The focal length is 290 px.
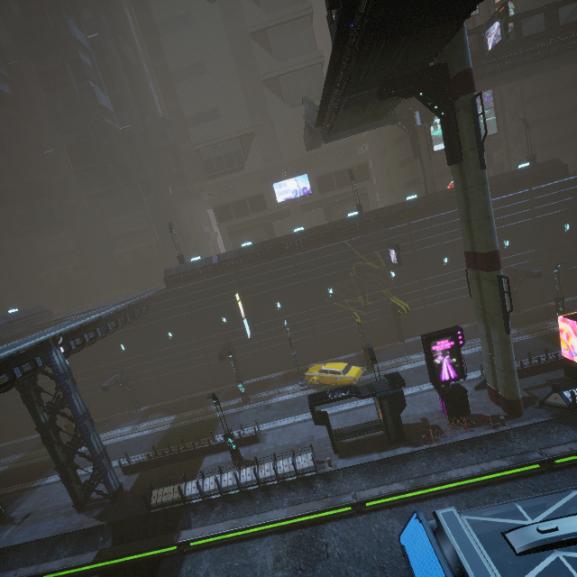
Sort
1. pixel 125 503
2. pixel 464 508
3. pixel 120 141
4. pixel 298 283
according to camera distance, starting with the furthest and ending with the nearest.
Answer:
pixel 120 141 > pixel 298 283 > pixel 125 503 > pixel 464 508

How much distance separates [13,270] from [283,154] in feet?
150

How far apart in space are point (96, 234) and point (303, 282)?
34.8 m

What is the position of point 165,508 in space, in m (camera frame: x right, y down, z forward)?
(-7.58, 13.59, 17.78)

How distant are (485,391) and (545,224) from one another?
20.2 metres

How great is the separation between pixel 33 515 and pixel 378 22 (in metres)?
34.7

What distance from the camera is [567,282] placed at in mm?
29906

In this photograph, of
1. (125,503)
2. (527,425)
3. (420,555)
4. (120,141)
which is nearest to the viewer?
(420,555)

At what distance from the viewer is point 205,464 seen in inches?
814

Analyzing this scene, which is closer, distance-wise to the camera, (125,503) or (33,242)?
(125,503)

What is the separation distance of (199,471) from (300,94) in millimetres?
46160

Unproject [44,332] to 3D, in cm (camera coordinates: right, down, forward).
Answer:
(-1734, 311, 2052)

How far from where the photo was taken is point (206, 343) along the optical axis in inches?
1228

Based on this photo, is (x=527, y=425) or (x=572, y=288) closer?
(x=527, y=425)

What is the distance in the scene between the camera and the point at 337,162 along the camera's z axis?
4197 cm

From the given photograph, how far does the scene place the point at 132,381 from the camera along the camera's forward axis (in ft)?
105

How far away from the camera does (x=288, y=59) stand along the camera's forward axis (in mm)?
40219

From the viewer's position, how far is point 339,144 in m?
41.6

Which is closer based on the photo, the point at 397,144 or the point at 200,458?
the point at 200,458

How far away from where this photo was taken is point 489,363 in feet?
59.2

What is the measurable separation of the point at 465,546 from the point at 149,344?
31062 mm

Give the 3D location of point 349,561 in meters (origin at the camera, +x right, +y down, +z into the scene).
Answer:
(2.82, 12.63, 13.36)

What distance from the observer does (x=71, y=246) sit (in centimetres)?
4428
